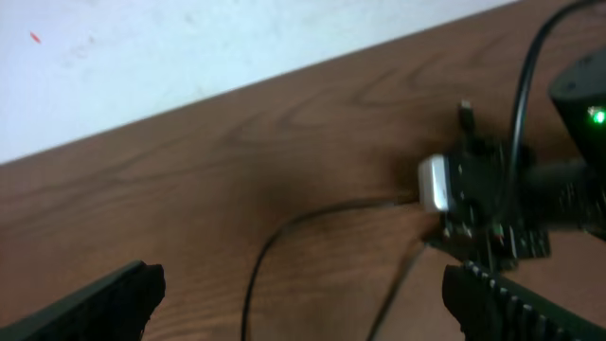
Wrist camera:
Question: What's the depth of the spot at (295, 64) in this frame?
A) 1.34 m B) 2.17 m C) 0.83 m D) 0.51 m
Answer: D) 0.51 m

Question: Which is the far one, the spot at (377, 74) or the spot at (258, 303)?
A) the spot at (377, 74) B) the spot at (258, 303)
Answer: A) the spot at (377, 74)

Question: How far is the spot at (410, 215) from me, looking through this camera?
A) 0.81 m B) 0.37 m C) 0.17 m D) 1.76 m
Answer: B) 0.37 m

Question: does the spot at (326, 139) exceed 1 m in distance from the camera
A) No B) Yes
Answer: A) No

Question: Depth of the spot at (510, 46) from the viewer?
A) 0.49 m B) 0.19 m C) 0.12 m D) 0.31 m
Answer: A) 0.49 m

